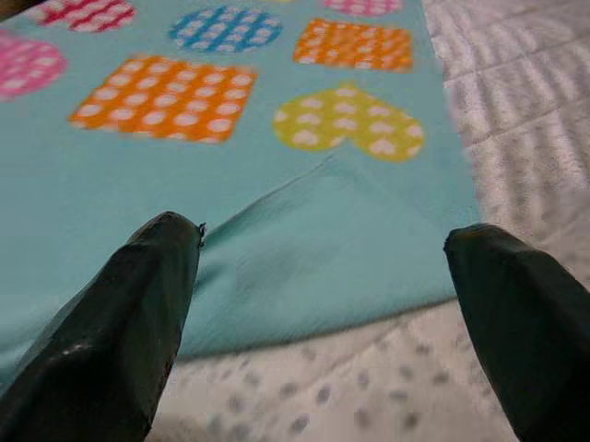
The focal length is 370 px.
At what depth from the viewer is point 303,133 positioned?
1.011 feet

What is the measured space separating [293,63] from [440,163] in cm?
20.0

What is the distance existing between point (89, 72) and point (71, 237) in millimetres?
219

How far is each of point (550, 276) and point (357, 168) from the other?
216 mm

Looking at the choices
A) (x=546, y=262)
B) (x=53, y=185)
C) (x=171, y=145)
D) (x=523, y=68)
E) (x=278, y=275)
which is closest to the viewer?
(x=546, y=262)

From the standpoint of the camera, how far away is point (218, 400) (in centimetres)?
16.5

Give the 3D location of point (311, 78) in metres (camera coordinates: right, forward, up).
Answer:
(0.016, 0.379, 0.140)

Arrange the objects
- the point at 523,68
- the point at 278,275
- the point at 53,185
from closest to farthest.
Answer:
the point at 278,275 < the point at 53,185 < the point at 523,68

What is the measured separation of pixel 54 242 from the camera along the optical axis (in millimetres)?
212

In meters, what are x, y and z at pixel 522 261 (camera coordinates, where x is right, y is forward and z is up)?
(0.044, 0.072, -0.009)

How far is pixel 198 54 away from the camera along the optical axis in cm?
40.5

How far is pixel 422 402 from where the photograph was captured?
169mm

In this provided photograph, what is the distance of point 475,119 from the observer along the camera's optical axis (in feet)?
1.134

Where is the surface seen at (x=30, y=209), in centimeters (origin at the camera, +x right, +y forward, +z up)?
(-16.1, 23.0, 0.5)

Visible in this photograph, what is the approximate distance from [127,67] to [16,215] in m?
0.207

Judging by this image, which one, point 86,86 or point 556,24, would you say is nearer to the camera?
point 86,86

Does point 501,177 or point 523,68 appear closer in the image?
point 501,177

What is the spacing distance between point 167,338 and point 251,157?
0.702 feet

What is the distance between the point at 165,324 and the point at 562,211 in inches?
11.37

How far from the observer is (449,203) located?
258mm

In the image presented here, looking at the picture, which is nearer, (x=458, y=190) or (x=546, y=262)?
(x=546, y=262)

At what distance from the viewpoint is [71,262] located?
0.202 meters

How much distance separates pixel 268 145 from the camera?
0.293 meters
